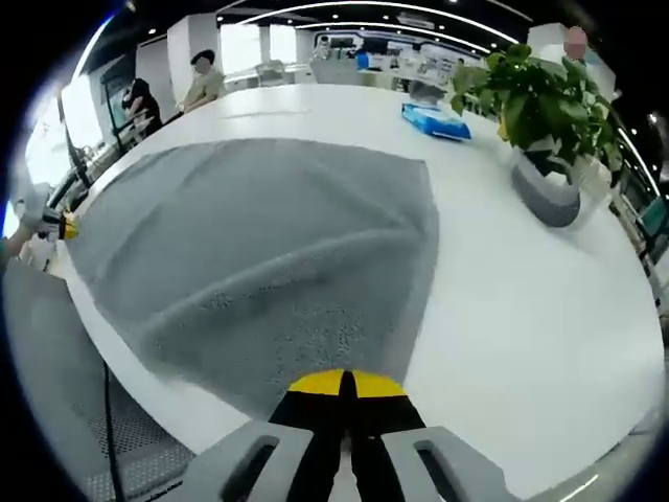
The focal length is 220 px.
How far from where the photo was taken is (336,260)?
12.3 cm

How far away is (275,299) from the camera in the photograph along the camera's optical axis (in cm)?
11.0

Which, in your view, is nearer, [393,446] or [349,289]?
[393,446]

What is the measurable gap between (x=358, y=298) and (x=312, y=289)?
0.025 metres

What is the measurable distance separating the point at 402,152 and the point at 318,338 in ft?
0.665

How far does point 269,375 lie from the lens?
9.4 centimetres

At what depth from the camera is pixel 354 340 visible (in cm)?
10.8

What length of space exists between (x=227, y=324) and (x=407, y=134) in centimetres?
26.9

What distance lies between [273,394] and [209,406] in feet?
0.127

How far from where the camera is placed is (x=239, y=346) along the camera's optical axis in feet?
0.321

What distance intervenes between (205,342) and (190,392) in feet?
0.102

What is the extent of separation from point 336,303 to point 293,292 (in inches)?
0.92

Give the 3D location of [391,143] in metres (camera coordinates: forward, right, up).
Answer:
(0.209, 0.052, 0.131)

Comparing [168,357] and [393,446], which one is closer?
[393,446]

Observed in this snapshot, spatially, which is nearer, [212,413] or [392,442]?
[392,442]

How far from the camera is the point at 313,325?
4.30 inches

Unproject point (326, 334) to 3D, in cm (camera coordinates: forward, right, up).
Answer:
(10.8, -0.8, -3.5)

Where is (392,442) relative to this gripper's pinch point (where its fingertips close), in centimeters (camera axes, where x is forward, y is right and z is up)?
(-7.8, 0.4, 0.1)

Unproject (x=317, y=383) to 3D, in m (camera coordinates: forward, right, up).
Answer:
(0.086, -0.011, -0.051)

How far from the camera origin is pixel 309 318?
0.362 ft

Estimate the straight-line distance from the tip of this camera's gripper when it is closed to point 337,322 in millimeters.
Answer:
33

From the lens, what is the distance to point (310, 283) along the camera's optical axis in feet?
0.381

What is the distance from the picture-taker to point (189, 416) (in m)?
0.075

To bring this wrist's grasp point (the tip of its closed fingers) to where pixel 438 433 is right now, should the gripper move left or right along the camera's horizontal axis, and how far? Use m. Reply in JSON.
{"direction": "right", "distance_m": 0.019}

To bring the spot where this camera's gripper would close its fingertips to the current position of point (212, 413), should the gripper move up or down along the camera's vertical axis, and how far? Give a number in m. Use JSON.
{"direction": "down", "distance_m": 0.023}
